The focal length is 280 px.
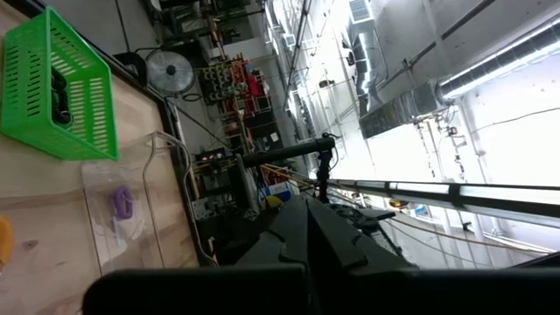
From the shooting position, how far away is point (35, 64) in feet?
0.965

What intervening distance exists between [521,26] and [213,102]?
3.405m

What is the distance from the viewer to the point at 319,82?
14.889 feet

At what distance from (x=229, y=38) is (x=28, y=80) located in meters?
4.209

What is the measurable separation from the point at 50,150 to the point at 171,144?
0.455 m

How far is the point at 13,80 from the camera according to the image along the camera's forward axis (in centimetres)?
29.1

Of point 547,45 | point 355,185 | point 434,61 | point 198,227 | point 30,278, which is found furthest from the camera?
point 355,185

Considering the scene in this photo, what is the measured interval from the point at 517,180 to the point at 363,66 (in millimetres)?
2067

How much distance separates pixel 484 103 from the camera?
2.412 metres

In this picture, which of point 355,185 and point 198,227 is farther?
point 355,185

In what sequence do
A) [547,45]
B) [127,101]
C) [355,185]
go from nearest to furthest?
1. [127,101]
2. [547,45]
3. [355,185]

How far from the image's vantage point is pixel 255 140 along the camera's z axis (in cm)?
432.0

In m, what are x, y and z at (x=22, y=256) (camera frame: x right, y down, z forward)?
(-0.227, 0.085, 0.245)

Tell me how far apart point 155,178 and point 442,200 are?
7.202ft

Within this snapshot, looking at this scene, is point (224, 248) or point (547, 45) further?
point (547, 45)

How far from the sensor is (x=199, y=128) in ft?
11.960

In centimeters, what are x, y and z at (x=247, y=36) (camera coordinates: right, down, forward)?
(-54.1, -188.9, 432.7)

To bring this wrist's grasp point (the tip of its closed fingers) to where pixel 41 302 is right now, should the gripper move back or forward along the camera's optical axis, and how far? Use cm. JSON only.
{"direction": "forward", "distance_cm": 13.3}

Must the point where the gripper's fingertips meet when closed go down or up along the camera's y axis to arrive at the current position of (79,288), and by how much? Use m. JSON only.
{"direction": "down", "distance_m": 0.115}

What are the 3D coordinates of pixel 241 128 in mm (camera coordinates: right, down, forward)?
(-590, -458, 4135)

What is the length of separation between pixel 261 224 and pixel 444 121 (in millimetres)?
2725

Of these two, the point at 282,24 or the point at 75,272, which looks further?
the point at 282,24

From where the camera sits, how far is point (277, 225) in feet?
0.260

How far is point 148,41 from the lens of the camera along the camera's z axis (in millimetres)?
3116

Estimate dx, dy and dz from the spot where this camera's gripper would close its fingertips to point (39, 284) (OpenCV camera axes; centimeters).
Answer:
(-22.4, 9.1, 13.8)

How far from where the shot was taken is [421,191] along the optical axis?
8.035ft

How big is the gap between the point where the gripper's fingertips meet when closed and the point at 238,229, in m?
0.682
